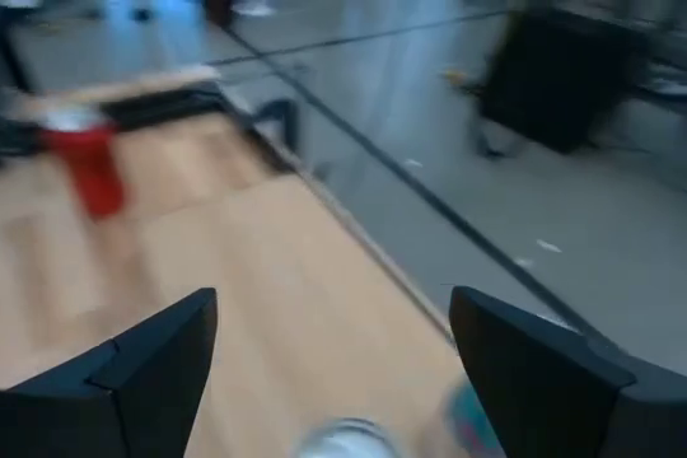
What is the distance that the fingertips are from the red can?
Answer:
41.1 centimeters.
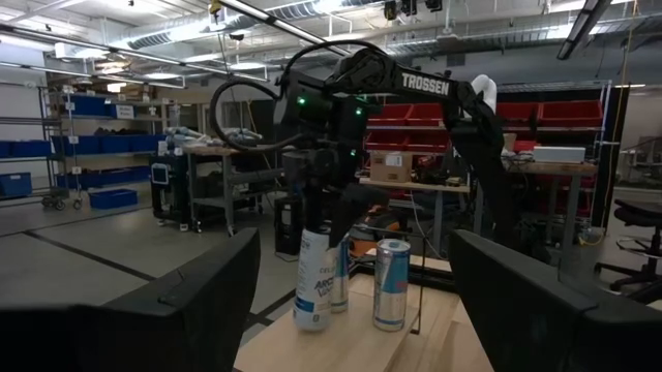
What is the distance that the fingertips are from the white can located at (318, 256)?
Answer:
37.7 centimeters.
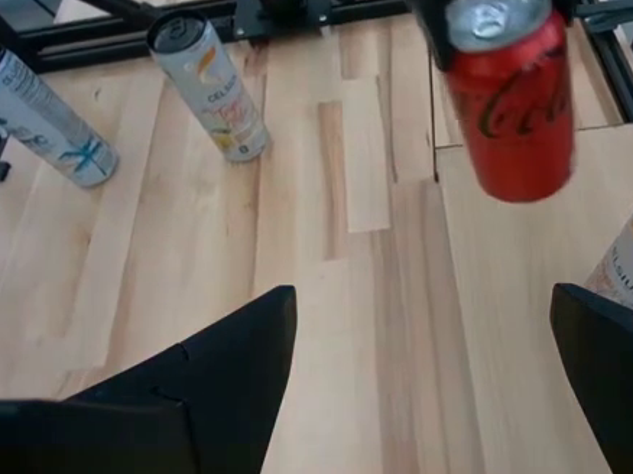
What is the distance that the fingertips are from the red cola can located at (509, 87)?
Answer:
16.0 centimeters.
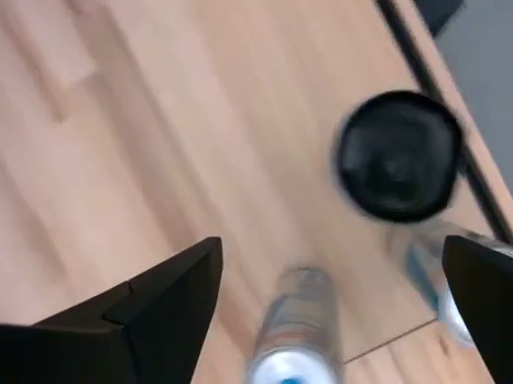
What is the distance that the fingertips are from the silver can located at (297, 358)?
Answer:
9.6 centimeters.
